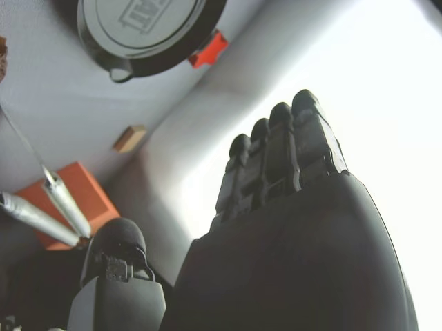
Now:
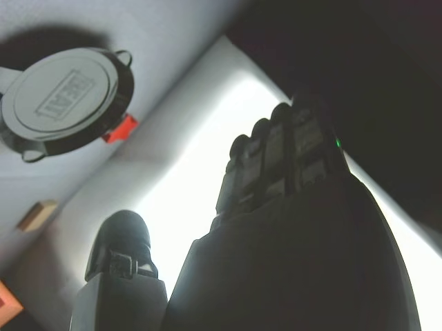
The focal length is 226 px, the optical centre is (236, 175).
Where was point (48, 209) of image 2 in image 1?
[139, 134]
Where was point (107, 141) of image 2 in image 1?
[194, 64]
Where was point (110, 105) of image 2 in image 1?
[200, 15]
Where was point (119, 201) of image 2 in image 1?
[204, 135]
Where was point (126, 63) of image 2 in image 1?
out of view
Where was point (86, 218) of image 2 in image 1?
[172, 147]
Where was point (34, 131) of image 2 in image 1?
[119, 45]
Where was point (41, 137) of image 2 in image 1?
[127, 54]
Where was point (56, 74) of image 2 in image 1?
out of view
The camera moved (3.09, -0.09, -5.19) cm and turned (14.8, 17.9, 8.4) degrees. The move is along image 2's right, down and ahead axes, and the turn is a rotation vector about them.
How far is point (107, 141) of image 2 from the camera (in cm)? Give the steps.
Same point in image 1: (194, 64)
Lens distortion: small
Corrected for the turn = (194, 64) rotated by (-14.8, -17.9, -8.4) degrees = (108, 134)
Parallax in y = 134 - 141 = -7 px, too small to triangulate
Depth ≈ 34.6 cm
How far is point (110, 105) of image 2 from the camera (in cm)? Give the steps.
Same point in image 1: (200, 15)
Lens distortion: small
Corrected for the turn = (200, 15) rotated by (-14.8, -17.9, -8.4) degrees = (112, 90)
Parallax in y = 90 - 105 = -15 px
Pixels from centre = 90 - 175 = -85 px
Depth = (focal length · move down - pixels from centre · move ahead) / parallax = (226 · (-0.09) - (-85) · (-5.19)) / (-15) = (-20.34 - 441.15) / (-15) = -461.49 / (-15) = 30.8 cm
